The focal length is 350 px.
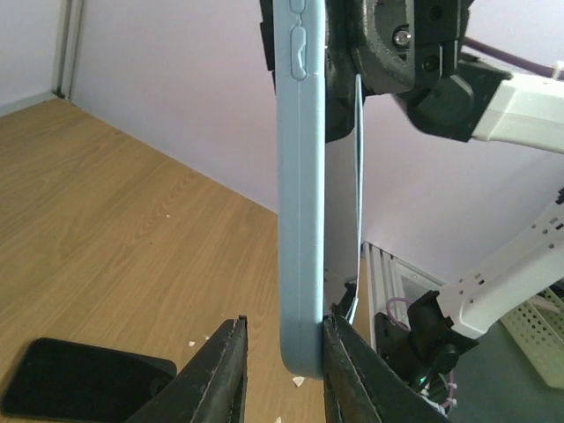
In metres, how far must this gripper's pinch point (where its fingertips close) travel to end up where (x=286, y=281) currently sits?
0.019

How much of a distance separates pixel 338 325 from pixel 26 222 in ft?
1.597

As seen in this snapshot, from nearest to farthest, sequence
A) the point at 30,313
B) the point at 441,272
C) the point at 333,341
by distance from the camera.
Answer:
the point at 333,341 → the point at 30,313 → the point at 441,272

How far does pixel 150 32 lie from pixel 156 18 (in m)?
0.028

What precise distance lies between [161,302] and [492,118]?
1.352 feet

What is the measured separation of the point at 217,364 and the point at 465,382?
2.259 feet

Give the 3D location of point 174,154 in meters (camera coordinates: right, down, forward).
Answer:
(-0.231, -0.131, 0.748)

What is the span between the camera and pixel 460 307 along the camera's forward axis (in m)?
0.443

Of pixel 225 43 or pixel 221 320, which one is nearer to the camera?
pixel 221 320

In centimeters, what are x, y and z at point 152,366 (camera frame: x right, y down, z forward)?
(-13.9, 16.4, 37.4)

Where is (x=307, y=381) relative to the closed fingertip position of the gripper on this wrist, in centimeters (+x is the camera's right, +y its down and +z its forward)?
(3.6, 18.8, 36.6)

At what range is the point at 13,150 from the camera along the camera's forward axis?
0.511m

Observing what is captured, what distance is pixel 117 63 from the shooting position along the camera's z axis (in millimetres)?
666

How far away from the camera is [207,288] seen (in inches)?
19.52

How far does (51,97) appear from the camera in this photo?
2.185 ft

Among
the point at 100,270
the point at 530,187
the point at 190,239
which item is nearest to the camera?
the point at 100,270

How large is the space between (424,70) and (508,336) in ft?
2.771

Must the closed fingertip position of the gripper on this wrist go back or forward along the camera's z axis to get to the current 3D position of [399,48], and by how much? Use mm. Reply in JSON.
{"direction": "forward", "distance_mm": 47}

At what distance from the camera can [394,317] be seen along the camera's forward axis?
63.0 centimetres

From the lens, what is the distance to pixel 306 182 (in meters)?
0.083

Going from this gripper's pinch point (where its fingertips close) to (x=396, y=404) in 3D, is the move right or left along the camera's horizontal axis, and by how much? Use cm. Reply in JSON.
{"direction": "right", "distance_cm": 1.7}

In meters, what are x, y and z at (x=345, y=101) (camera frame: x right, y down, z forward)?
(0.024, -0.042, 0.128)

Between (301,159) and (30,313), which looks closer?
(301,159)

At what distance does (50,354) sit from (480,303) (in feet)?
1.586

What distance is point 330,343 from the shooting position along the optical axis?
0.254ft

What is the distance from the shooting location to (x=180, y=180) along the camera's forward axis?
0.649 meters

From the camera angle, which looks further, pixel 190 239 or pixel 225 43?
pixel 225 43
